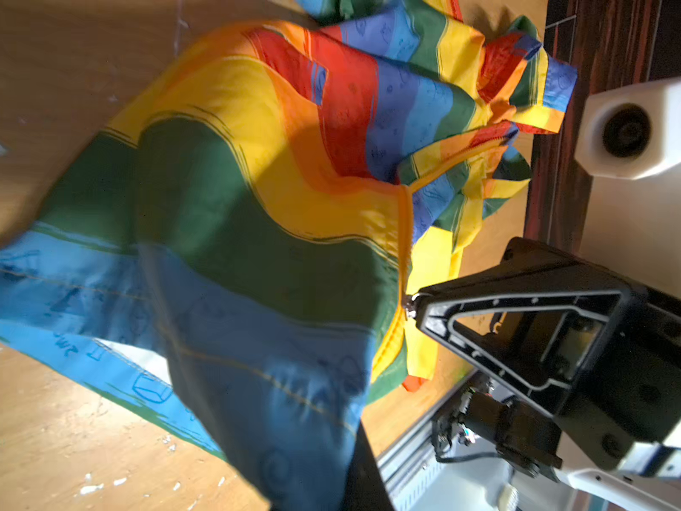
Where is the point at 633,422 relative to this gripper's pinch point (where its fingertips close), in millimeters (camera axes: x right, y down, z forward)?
(120, 9, 24)

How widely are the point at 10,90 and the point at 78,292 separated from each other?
92mm

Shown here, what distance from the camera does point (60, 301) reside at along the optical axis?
13.7 cm

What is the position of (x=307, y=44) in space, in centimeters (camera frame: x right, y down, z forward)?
(-2.2, -12.8, 18.8)

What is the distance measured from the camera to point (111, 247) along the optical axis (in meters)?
0.15

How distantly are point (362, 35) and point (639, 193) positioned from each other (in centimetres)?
19.2

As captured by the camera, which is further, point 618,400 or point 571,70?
point 571,70

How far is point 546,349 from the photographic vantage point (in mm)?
136

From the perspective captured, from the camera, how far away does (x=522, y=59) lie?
341 mm

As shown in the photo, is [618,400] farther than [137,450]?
No

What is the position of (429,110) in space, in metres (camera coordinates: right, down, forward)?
(0.087, -0.133, 0.288)

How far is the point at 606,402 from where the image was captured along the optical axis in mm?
125

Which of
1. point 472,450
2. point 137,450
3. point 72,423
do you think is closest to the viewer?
point 72,423

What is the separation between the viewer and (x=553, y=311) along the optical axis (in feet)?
0.44

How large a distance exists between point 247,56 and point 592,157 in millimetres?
167

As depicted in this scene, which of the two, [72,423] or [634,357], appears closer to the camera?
[634,357]

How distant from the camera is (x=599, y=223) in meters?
0.15

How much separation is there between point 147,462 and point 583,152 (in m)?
0.30

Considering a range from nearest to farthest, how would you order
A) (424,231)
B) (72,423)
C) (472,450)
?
(72,423) < (424,231) < (472,450)

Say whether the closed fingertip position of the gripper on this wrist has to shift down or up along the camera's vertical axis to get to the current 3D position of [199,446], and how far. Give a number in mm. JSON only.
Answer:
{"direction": "down", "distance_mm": 82}

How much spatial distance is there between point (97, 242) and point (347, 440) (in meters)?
0.16

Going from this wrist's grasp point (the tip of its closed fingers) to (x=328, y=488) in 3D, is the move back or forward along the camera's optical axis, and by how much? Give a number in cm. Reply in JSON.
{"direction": "back", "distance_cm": 3.5}

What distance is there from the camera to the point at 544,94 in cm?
39.7

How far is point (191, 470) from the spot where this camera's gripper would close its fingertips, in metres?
0.18

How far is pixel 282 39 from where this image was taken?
0.17m

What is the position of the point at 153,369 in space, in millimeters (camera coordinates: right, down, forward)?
(-123, 70, 182)

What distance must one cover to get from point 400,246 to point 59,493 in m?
0.23
